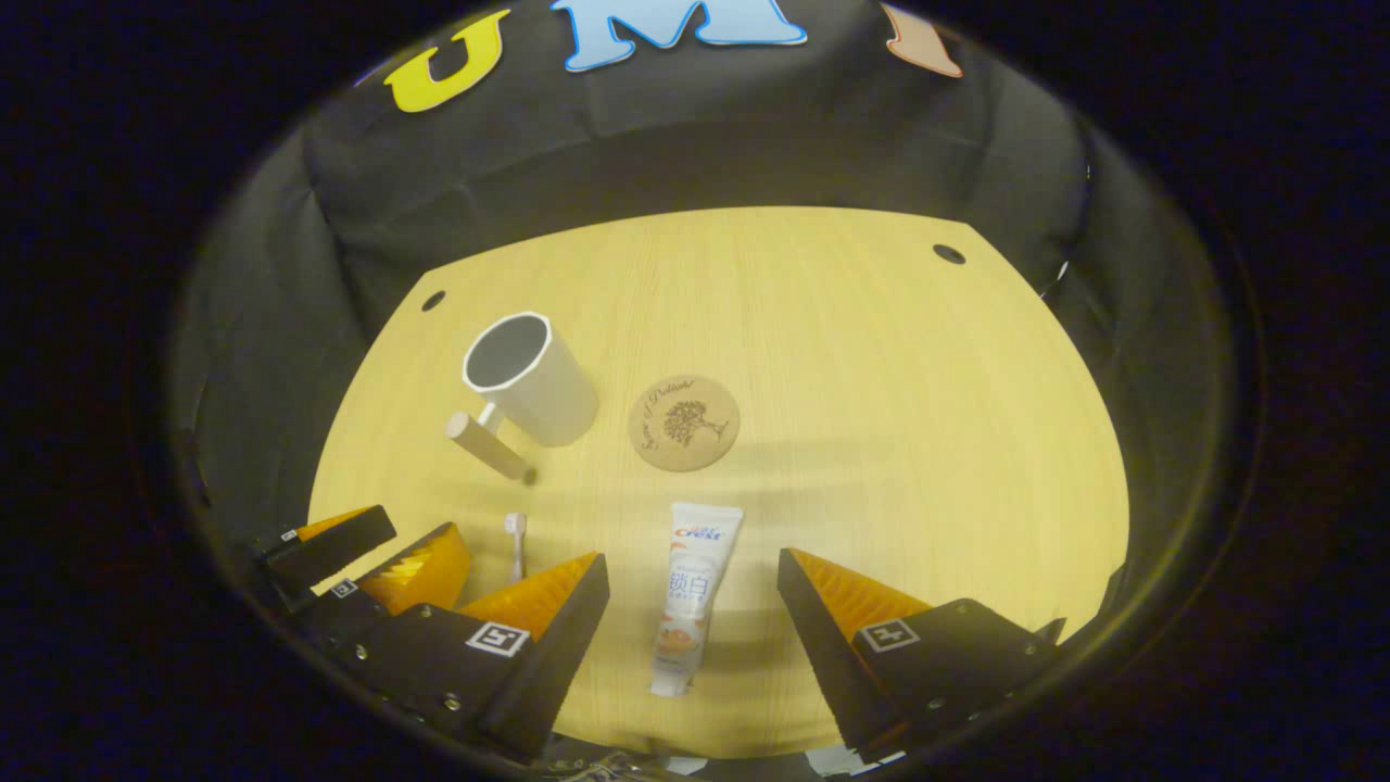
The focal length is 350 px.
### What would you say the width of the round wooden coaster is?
9.8 centimetres.

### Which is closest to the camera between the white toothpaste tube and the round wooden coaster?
The white toothpaste tube.

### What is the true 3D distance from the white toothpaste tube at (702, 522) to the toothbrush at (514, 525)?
16.5 centimetres.

